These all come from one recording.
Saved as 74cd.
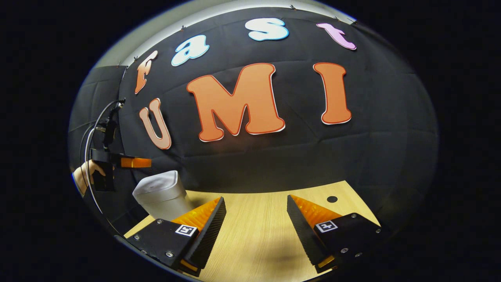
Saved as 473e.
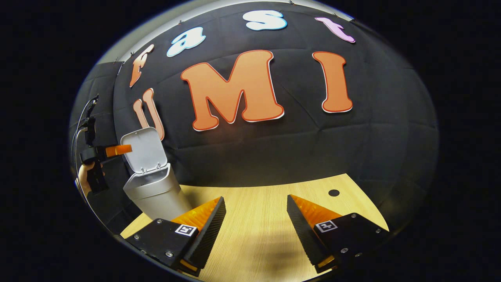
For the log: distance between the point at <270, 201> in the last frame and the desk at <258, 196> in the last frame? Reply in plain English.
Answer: The distance is about 3.1 inches.
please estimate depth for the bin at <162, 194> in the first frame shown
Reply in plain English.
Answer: That's 15.6 inches.
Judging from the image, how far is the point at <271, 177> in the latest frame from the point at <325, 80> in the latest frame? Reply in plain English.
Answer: approx 24.7 inches
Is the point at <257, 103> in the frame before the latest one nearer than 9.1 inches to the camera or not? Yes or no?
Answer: No
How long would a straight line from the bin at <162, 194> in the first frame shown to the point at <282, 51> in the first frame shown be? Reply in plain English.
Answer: ~36.1 inches
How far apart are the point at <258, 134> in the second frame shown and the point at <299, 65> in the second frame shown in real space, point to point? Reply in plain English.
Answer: That's roughly 16.1 inches.
